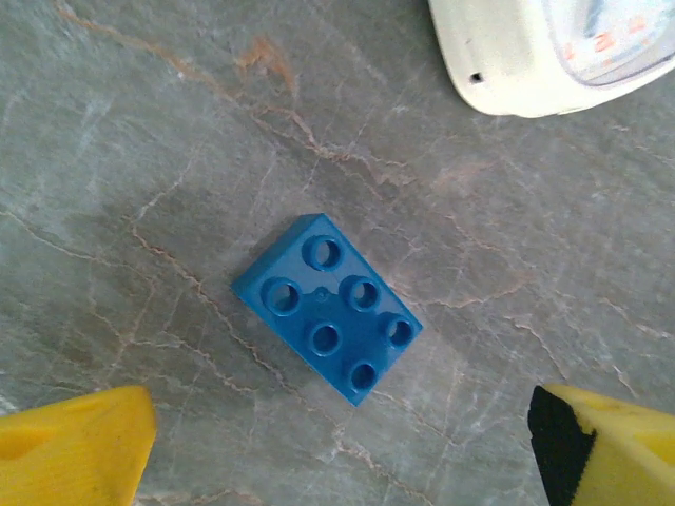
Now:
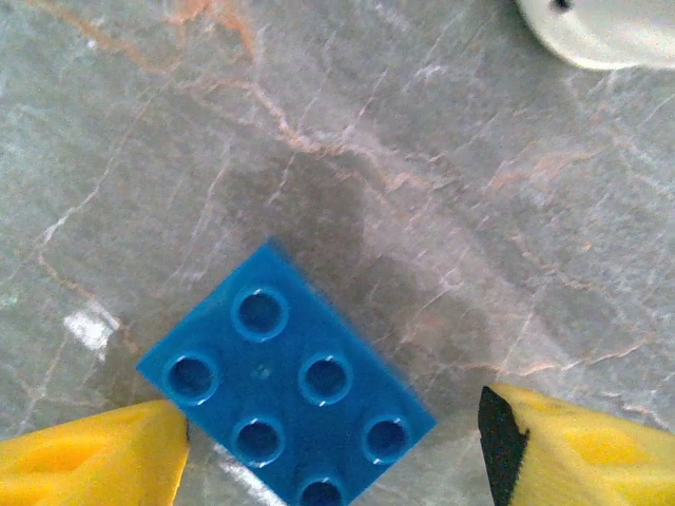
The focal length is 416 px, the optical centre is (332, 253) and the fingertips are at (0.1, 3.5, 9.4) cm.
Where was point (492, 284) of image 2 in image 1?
[439, 247]
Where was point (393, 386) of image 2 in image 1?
[401, 303]
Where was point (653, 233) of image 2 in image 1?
[524, 214]
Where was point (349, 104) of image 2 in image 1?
[352, 128]
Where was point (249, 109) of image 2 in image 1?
[289, 127]
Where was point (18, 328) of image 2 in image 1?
[113, 286]
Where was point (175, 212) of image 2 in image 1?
[237, 197]
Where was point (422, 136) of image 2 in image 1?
[395, 150]
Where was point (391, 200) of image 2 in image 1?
[379, 191]
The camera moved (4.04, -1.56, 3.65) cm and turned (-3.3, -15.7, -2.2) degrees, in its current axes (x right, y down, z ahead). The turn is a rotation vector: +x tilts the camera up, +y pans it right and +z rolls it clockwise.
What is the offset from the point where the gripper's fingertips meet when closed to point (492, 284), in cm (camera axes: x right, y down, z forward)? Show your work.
Same point in image 1: (439, 247)
Lens distortion: small
With the camera's turn undone = (439, 247) rotated by (3.3, 15.7, 2.2) degrees = (575, 228)
Parallax in x = 575 - 492 = 83 px
Pixels from centre = 575 - 332 = 243 px
Depth = (focal length · move right - pixels from centre · move ahead) / parallax = (416 · 4.04 - 243 · 3.65) / 83 = (1680.64 - 886.95) / 83 = 793.69 / 83 = 9.6 cm
Right of the camera = (x - centre x) · depth / focal length = (492 - 332) · 9.6 / 416 = 3.7 cm
Down from the camera = (y - centre y) · depth / focal length = (284 - 253) · 9.6 / 416 = 0.7 cm
Offset = (right, down, depth) - fingertips = (3.7, 0.7, 9.6) - (0.1, 3.5, 9.4) = (3.6, -2.8, 0.2) cm
Between the fingers? no
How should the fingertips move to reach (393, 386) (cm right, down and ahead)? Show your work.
Same point in image 1: (401, 303)
Lens distortion: small
With the camera's turn undone = (401, 303) rotated by (3.3, 15.7, 2.2) degrees = (524, 287)
Parallax in x = 524 - 393 = 131 px
Pixels from centre = 524 - 332 = 192 px
Depth = (focal length · move right - pixels from centre · move ahead) / parallax = (416 · 4.04 - 192 · 3.65) / 131 = (1680.64 - 700.8) / 131 = 979.84 / 131 = 7.5 cm
Right of the camera = (x - centre x) · depth / focal length = (393 - 332) · 7.5 / 416 = 1.1 cm
Down from the camera = (y - centre y) · depth / focal length = (386 - 253) · 7.5 / 416 = 2.4 cm
Offset = (right, down, depth) - fingertips = (1.1, 2.4, 7.5) - (0.1, 3.5, 9.4) = (1.0, -1.1, -1.9) cm
Between the fingers? maybe
